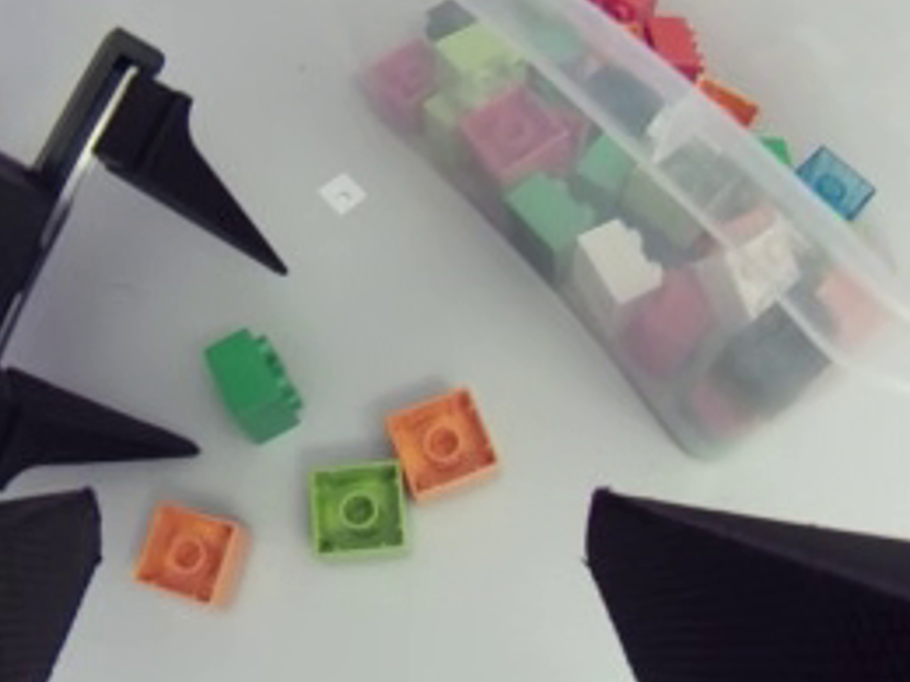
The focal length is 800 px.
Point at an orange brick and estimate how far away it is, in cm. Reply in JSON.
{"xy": [442, 445], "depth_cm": 28.0}
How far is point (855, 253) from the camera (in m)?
0.112
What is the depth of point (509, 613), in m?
0.260
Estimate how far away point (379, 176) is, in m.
0.354
